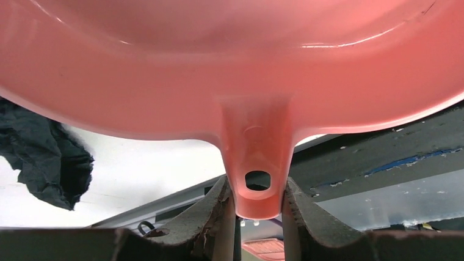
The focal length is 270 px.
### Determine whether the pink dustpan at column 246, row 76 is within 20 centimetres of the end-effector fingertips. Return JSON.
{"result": true}

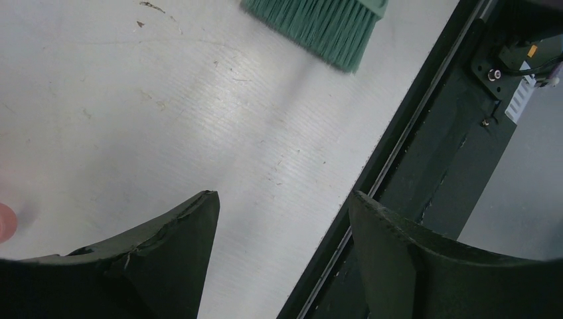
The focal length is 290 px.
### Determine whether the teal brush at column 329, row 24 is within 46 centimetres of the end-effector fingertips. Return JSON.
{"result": true}

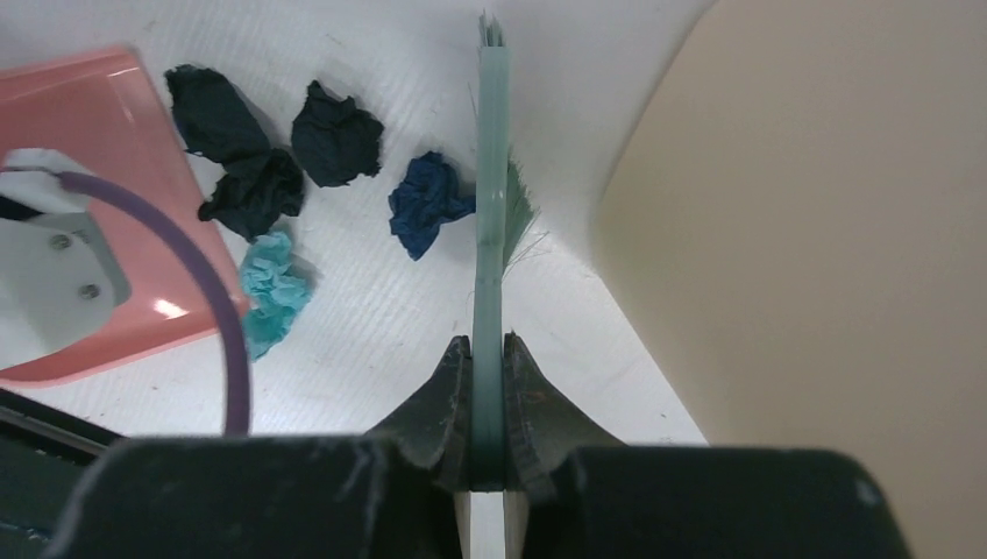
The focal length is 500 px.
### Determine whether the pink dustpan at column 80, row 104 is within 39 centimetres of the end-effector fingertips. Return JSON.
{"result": true}

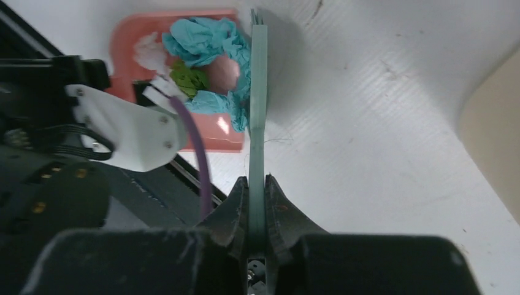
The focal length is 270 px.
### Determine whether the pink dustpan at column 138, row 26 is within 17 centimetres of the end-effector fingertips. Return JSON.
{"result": false}

